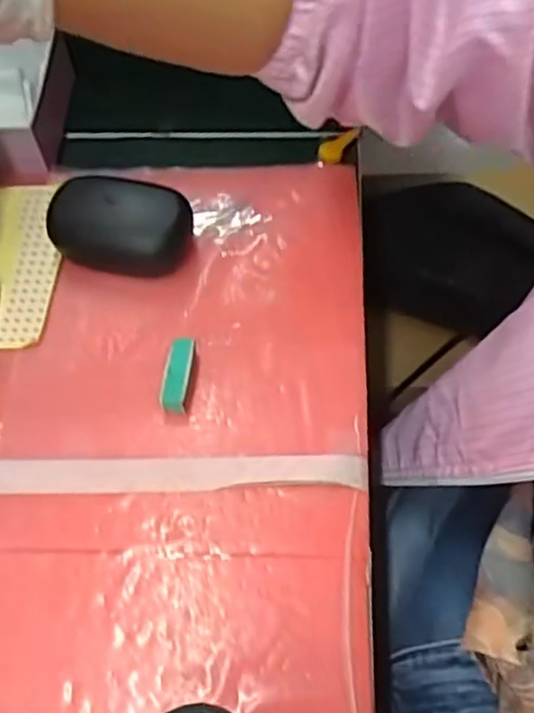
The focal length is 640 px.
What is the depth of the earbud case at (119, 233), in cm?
39.1
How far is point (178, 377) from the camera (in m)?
0.354
